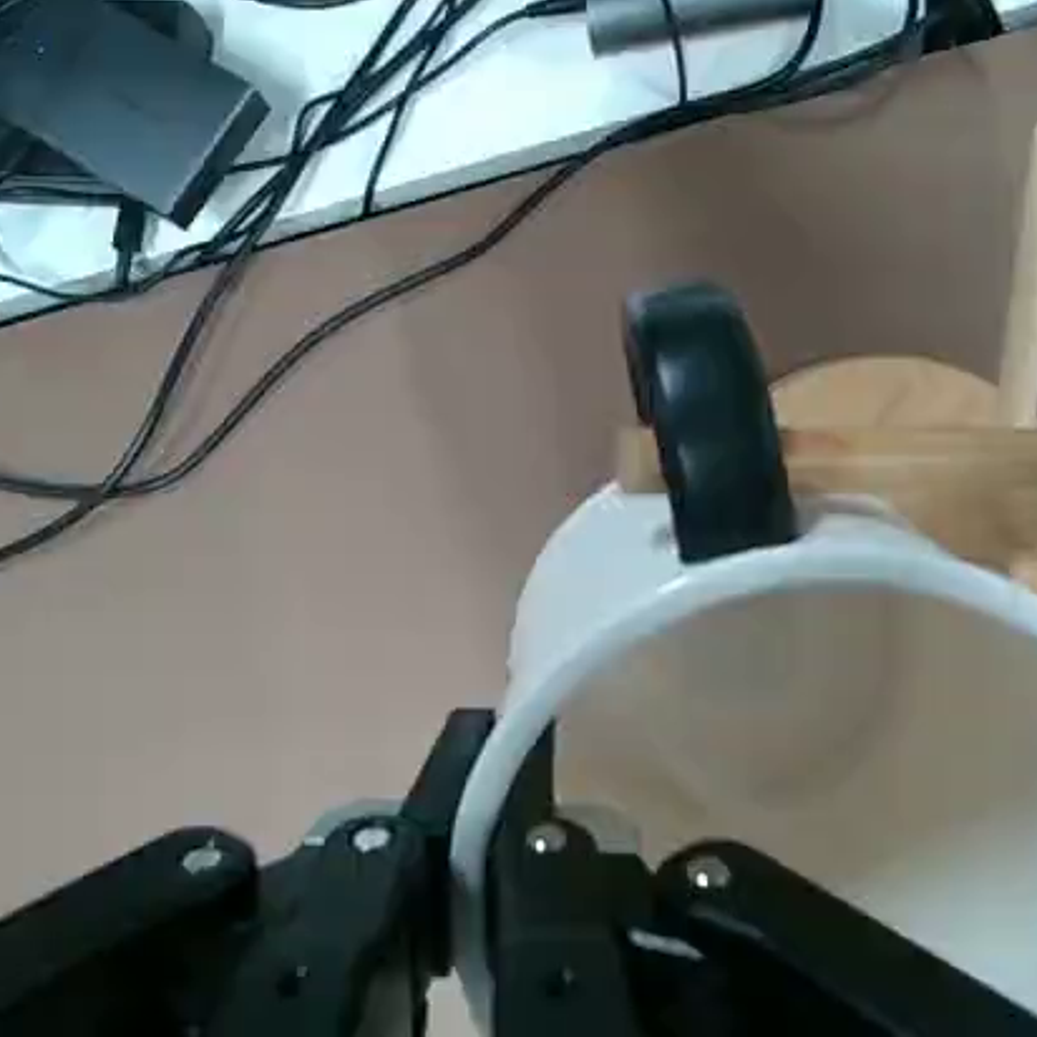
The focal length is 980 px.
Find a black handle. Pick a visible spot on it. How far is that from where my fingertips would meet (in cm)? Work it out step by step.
Where the fingertips would meet: at (498, 763), depth ~ 15.6 cm
Black handle: at (700, 383), depth ~ 12.2 cm
Forward = object depth - fingertip depth = 12.2 - 15.6 = -3.4 cm
Right of the fingertips ~ 2.7 cm
Down from the fingertips ~ -5.9 cm
Straight-line distance = sqrt(forward**2 + right**2 + down**2) = sqrt((-3.4)**2 + 2.7**2 + (-5.9)**2) = 7.3 cm
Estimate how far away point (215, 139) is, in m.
0.37
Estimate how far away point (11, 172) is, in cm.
39.3
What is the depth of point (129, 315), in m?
0.42
